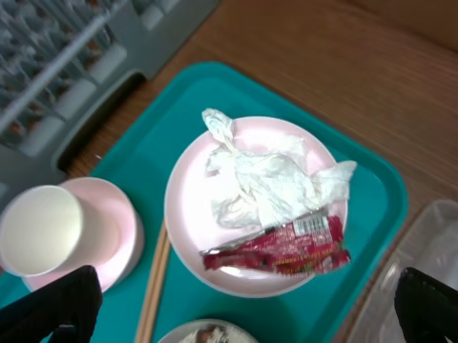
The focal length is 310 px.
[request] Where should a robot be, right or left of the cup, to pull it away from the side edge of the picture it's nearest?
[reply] right
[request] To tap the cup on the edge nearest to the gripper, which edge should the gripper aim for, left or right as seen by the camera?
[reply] right
